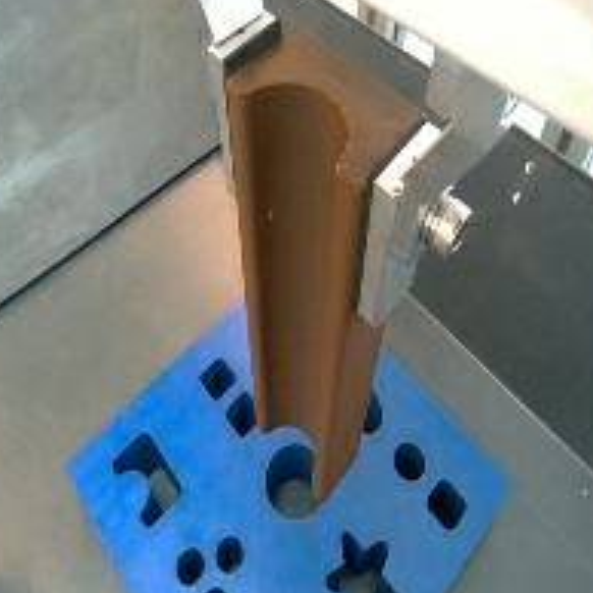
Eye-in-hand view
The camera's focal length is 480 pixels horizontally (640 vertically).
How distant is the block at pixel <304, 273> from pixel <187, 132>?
Estimated: 451 millimetres.
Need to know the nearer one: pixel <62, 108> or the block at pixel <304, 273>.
The block at pixel <304, 273> is nearer.
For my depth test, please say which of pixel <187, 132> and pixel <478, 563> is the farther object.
My answer is pixel <187, 132>.
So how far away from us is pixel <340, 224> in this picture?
116 millimetres from the camera.
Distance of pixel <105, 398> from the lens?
I'd say 420 millimetres.
